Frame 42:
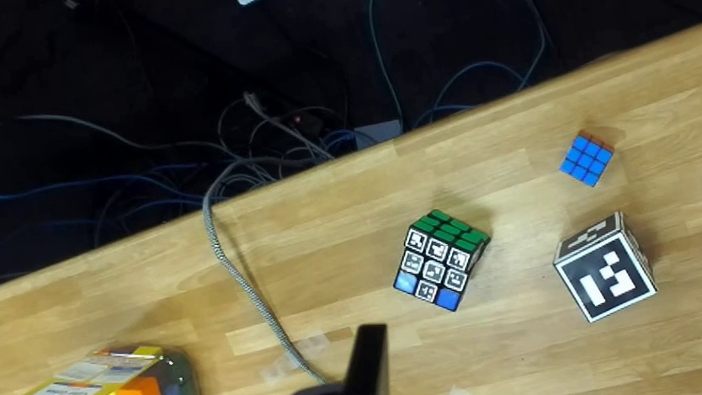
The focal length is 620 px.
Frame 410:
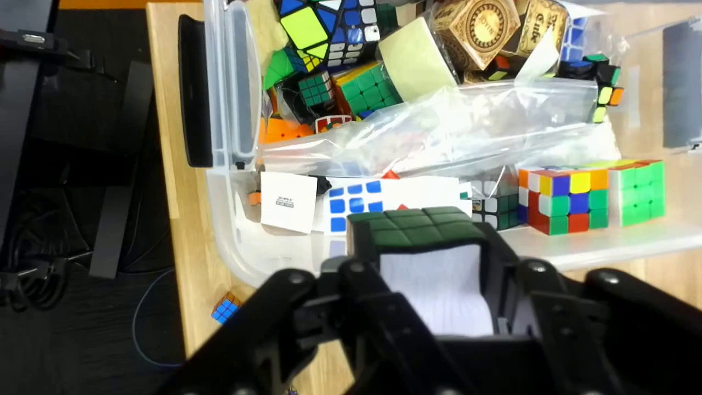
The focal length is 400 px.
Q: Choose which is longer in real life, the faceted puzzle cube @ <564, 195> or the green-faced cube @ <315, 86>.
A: The faceted puzzle cube
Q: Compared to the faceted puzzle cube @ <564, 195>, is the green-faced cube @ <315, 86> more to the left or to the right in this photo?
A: Left
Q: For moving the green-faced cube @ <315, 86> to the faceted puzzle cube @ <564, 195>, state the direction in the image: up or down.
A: Down
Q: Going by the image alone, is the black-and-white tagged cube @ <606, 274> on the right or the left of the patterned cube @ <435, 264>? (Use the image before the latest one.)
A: Right
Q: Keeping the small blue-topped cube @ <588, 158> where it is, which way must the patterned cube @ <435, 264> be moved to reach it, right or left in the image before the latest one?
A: Right
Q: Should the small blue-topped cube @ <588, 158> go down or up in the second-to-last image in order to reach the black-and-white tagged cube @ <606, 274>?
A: Down
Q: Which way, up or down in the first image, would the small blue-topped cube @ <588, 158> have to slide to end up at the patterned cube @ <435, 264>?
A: Down
